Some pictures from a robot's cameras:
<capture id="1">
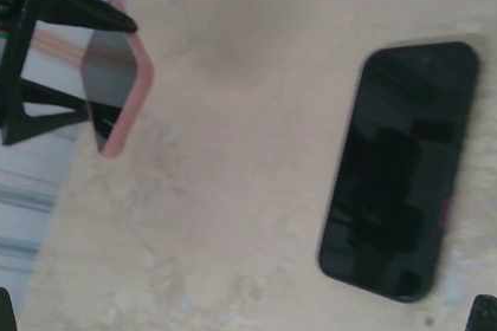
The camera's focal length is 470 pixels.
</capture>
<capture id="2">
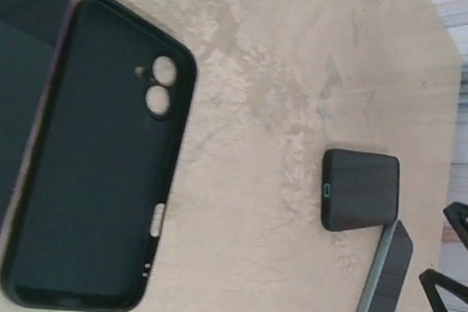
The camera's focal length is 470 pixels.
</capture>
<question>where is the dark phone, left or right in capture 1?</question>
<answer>Right.</answer>
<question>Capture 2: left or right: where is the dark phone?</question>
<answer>Right.</answer>
